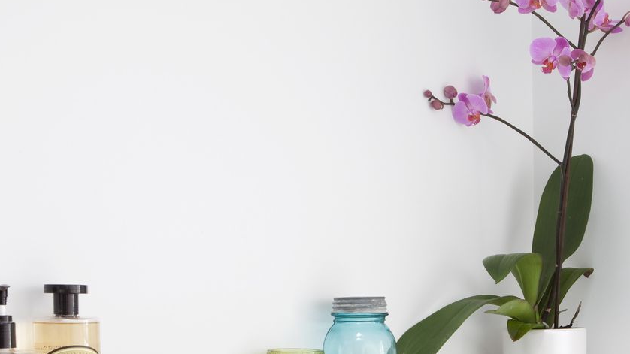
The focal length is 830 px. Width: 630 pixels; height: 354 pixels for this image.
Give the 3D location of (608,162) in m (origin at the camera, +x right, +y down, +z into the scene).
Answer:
(0.49, -0.02, 1.37)

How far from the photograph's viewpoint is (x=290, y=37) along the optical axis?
1132mm

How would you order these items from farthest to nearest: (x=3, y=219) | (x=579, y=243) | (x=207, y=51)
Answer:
(x=579, y=243) → (x=207, y=51) → (x=3, y=219)

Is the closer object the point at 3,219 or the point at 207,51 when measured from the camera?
the point at 3,219

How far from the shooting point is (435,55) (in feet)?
4.37

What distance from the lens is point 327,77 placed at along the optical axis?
3.85 feet

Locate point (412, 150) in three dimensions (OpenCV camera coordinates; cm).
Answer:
(15, -4, 129)

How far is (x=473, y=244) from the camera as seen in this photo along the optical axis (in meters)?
1.36

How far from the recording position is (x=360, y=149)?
3.96 ft

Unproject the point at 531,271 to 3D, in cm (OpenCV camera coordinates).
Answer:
(32, 14, 123)

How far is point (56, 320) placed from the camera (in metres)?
0.82

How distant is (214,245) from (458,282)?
1.60ft

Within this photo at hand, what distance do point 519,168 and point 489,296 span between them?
0.95 ft

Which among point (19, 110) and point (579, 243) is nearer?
point (19, 110)

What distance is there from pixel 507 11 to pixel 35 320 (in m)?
0.98

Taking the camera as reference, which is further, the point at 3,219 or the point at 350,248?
the point at 350,248

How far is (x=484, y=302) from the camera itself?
1.23m

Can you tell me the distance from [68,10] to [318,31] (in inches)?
14.6

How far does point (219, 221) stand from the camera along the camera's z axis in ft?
3.36

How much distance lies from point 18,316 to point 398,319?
582mm

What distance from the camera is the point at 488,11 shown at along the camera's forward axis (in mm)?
1429

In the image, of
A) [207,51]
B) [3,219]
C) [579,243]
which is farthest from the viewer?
[579,243]

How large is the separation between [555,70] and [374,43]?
15.6 inches
